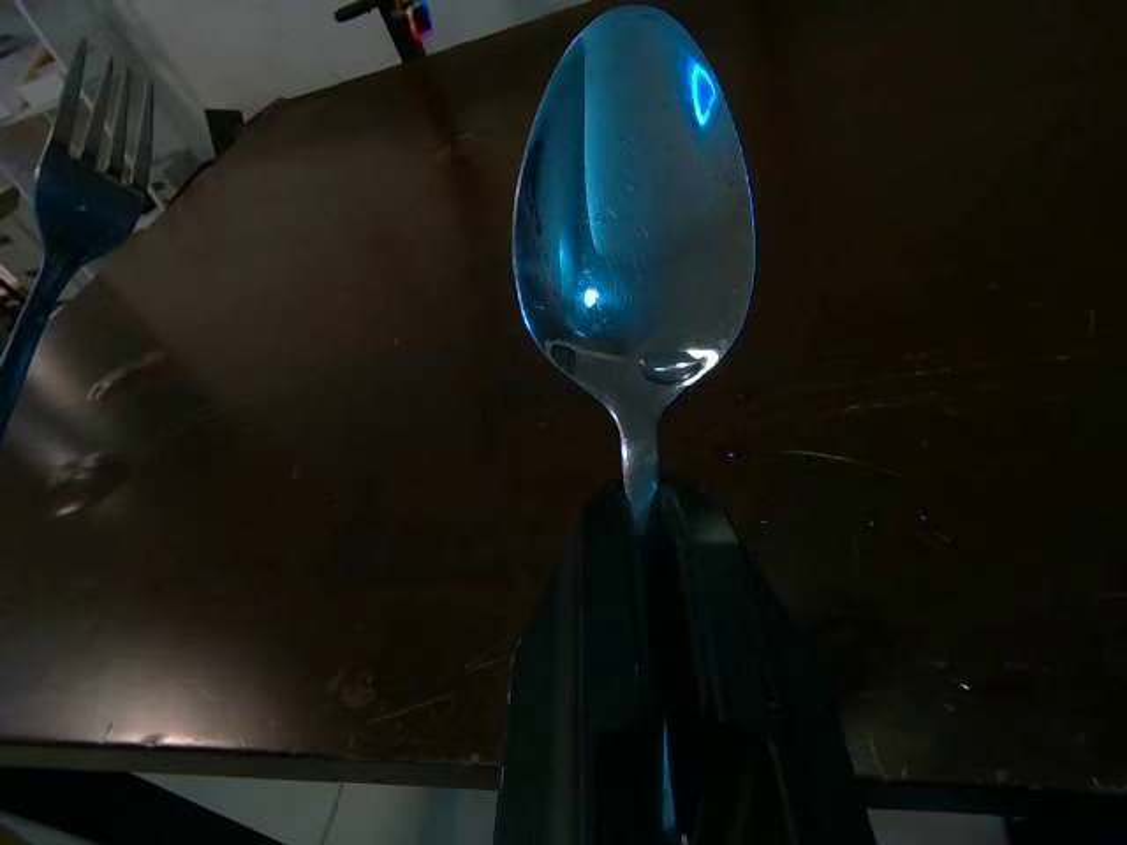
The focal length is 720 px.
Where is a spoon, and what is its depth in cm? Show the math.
Location: (631, 215)
Opposite edges: (515, 269), (754, 269)
Apparent size = 754 − 515 = 239 px
Real size ≈ 4.4 cm
Depth = focal length × real size ÷ apparent size = 720 × 4.4 ÷ 239 = 13.3 cm
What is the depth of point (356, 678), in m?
0.199
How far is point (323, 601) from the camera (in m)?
0.225
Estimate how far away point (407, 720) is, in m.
0.184
